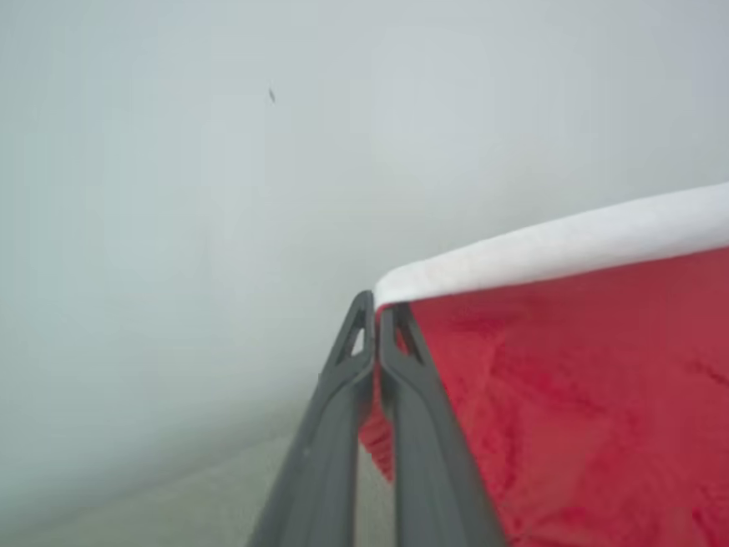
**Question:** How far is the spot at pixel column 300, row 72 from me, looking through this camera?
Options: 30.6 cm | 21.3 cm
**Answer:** 30.6 cm

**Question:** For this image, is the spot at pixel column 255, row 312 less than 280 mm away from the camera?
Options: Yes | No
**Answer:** No

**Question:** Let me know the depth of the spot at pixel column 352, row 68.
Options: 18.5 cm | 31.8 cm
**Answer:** 31.8 cm

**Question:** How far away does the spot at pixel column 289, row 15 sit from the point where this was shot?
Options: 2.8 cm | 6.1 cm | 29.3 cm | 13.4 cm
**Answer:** 29.3 cm

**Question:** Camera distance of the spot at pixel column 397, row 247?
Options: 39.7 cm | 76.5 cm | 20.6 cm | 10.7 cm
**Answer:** 39.7 cm

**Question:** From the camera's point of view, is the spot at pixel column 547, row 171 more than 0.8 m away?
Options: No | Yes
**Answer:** No

